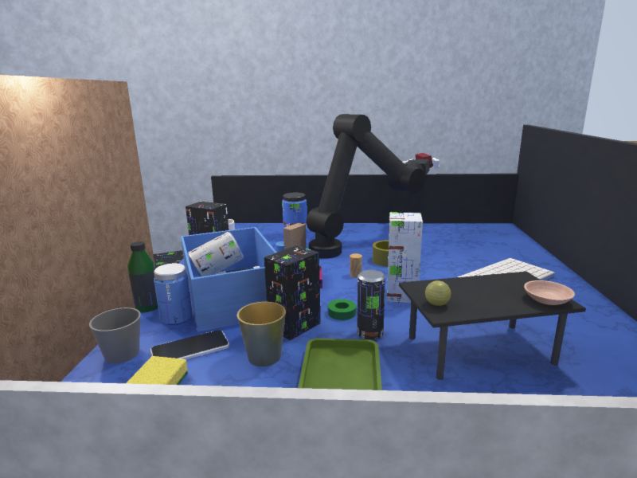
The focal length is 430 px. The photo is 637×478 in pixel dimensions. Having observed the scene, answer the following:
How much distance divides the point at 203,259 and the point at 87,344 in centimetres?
61.9

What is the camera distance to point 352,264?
3.730 ft

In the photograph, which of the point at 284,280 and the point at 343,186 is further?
the point at 343,186

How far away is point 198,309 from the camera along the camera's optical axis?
2.898 ft

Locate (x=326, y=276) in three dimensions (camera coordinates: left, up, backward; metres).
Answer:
(-0.023, -0.100, -1.160)

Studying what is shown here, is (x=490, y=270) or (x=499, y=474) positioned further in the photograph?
(x=490, y=270)

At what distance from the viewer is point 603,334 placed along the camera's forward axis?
0.860 metres

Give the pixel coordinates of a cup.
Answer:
(262, 335)

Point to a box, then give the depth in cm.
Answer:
(403, 253), 96.6 cm

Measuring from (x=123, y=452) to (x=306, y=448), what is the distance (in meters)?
0.252

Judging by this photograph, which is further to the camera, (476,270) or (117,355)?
(476,270)

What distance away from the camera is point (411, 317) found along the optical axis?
0.841 m

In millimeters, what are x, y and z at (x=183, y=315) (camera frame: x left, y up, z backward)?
(291, -164, -924)

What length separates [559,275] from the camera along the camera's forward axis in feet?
3.726

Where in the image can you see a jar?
(295,209)

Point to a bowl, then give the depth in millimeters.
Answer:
(549, 291), 769 millimeters

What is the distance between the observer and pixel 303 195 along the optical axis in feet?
4.660

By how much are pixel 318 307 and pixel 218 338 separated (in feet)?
0.698

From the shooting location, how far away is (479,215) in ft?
5.198

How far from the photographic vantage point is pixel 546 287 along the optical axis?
0.774m

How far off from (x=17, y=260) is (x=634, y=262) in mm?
1397
